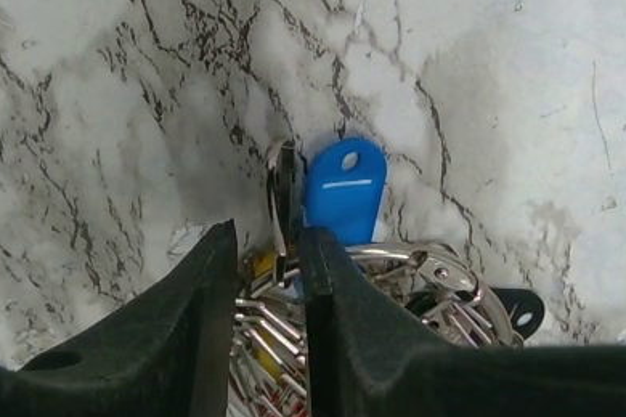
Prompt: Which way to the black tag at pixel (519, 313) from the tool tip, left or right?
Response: Right

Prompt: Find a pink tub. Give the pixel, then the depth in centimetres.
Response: Pink tub not visible

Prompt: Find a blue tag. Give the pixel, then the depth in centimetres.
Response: (342, 186), 15.8 cm

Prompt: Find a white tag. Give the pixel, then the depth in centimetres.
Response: No white tag visible

